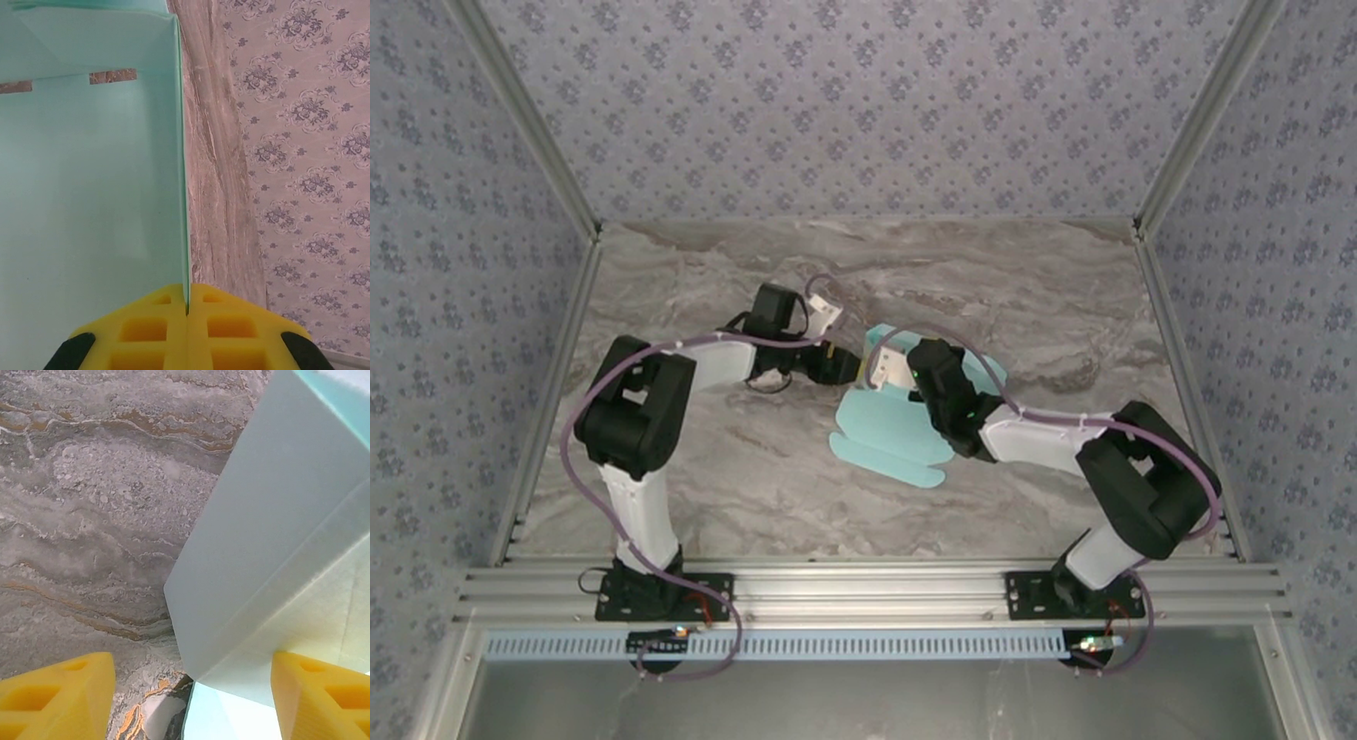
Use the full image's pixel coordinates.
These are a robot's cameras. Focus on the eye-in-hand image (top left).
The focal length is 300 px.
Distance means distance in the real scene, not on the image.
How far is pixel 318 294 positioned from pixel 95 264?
538 mm

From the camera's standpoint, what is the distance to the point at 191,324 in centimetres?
6.7

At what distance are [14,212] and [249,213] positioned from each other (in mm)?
400

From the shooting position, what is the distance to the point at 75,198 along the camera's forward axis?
0.12 m

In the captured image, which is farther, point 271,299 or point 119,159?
point 271,299

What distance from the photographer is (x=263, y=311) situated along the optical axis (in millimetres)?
73

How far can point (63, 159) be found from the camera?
0.12 metres

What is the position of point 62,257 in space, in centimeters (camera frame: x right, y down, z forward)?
(-5.2, 3.1, 12.7)

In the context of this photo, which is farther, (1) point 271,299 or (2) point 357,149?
(1) point 271,299

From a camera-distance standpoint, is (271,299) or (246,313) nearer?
(246,313)

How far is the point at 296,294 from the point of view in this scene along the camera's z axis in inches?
22.43

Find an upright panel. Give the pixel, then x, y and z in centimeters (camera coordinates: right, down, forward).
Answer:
(186,296), at (0.0, 2.9, 7.9)

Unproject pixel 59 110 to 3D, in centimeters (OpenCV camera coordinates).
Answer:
(-5.1, -3.0, 12.2)

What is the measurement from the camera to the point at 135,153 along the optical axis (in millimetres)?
122

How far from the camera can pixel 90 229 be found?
4.90 inches

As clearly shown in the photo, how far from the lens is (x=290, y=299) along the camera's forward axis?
1.908ft

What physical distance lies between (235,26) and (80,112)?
1.269 ft

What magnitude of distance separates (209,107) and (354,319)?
1.533 feet
